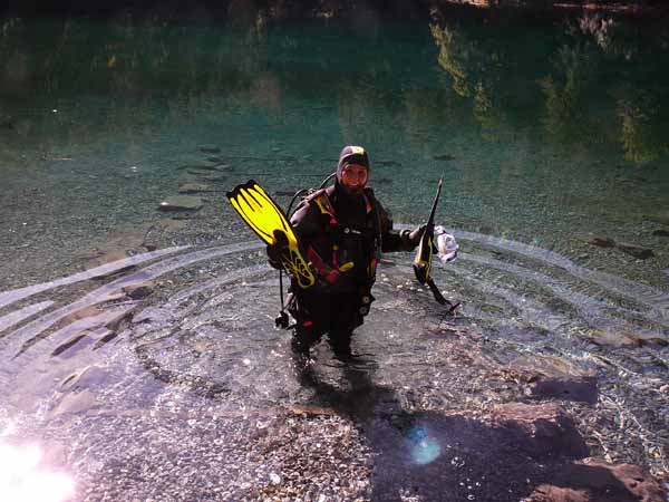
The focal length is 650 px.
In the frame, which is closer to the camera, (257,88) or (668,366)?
(668,366)

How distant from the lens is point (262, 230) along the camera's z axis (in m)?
5.39

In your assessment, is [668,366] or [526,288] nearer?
[668,366]

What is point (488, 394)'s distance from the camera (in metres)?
5.82

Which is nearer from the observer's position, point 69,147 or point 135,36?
point 69,147

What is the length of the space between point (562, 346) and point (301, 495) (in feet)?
11.4

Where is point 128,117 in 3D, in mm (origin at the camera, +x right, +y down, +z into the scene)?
(-5302, -3434, 16828)

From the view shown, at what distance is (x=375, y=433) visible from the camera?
519cm

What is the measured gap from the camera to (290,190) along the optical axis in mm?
11727

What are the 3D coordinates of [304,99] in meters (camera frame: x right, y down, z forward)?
(-0.88, -4.52, 19.53)

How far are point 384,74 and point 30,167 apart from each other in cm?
1434

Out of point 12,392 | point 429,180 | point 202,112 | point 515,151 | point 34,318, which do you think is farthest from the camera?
point 202,112

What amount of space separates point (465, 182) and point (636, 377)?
690 centimetres

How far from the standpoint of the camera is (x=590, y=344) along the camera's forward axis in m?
6.78

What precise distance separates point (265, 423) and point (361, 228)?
72.8 inches

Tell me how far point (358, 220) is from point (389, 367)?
4.95 feet

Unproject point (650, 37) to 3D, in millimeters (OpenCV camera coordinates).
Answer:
(14901, -10065, 30781)

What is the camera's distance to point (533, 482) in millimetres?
4633

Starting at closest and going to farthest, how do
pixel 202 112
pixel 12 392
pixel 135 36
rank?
pixel 12 392 < pixel 202 112 < pixel 135 36

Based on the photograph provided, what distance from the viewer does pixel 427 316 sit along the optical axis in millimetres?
7312

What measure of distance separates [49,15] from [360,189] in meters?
35.5

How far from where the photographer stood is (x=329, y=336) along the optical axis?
20.8 ft

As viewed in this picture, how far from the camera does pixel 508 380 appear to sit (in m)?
6.04
